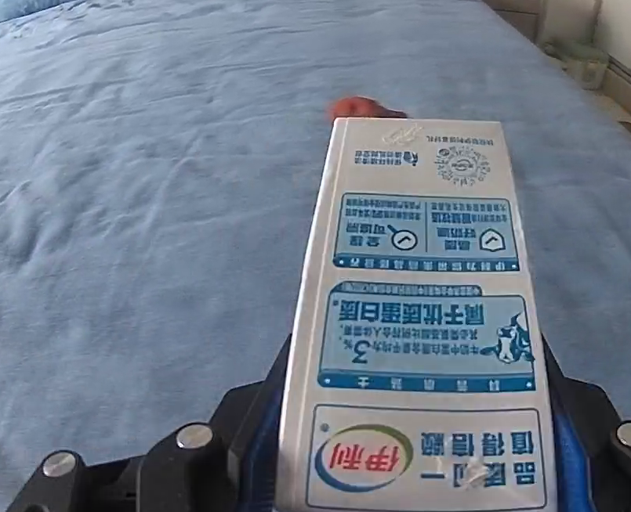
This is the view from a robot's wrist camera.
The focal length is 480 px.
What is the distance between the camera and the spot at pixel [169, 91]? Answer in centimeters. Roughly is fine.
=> Depth: 51 cm.
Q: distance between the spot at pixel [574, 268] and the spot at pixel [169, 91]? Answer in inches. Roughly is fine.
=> Estimated: 18 in.
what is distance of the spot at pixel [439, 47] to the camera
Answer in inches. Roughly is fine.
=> The depth is 23 in.
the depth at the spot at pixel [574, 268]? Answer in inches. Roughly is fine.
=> The spot at pixel [574, 268] sits about 10 in away.
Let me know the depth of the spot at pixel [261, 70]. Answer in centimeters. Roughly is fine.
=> Somewhere near 54 cm.
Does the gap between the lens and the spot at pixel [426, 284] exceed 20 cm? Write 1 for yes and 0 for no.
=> 0
